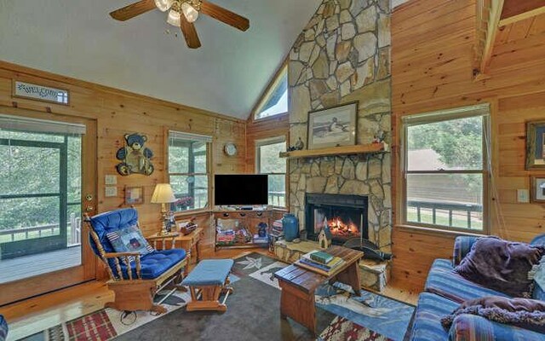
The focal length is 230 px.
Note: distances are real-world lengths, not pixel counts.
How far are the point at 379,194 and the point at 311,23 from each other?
3.12m

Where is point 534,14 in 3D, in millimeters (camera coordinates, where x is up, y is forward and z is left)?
(1194, 1770, -2001)

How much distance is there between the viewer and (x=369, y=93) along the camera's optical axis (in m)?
3.31

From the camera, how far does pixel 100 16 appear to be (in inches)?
106

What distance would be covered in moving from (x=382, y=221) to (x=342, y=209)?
621 millimetres

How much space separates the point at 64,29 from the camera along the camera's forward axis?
2637mm

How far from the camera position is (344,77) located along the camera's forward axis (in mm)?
3590

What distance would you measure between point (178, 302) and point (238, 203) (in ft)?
6.60

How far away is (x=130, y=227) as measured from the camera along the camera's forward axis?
2928 mm

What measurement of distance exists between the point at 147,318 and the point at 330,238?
8.21 ft

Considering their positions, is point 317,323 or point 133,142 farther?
point 133,142

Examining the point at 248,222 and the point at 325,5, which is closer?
the point at 325,5

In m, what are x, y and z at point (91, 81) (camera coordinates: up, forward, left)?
(1.21, 3.15, 2.46)

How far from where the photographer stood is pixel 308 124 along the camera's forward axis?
396 cm

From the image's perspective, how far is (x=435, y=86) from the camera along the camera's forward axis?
109 inches

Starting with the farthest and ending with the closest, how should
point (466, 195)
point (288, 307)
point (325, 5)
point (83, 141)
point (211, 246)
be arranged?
point (211, 246) > point (325, 5) > point (83, 141) > point (466, 195) > point (288, 307)

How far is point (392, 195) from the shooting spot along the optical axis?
3090 mm

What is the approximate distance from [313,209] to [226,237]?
5.91 ft

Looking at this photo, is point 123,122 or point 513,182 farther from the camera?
point 123,122

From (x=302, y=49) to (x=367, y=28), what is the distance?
3.80 ft

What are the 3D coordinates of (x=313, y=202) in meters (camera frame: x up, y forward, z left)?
(-0.54, 3.89, -0.69)

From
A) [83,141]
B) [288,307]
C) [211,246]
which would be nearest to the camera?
[288,307]

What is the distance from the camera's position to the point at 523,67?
230 centimetres
